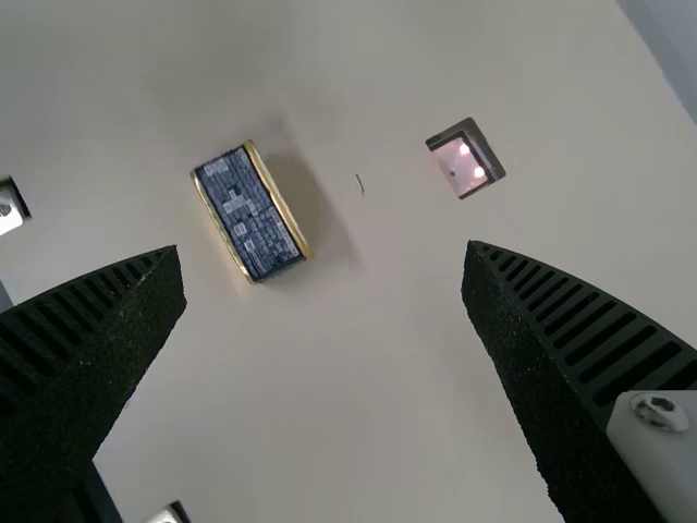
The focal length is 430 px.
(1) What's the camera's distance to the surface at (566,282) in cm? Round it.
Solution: approx. 9 cm
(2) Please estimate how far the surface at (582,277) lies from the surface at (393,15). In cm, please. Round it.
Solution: approx. 29 cm
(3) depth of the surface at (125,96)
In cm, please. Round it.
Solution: approx. 35 cm
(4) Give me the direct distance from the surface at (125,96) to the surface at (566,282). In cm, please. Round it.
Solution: approx. 37 cm
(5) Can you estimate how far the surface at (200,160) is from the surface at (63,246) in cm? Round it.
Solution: approx. 12 cm
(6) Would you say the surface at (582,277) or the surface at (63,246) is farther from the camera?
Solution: the surface at (582,277)
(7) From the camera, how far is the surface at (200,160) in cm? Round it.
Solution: approx. 35 cm
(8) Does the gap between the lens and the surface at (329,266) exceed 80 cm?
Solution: no
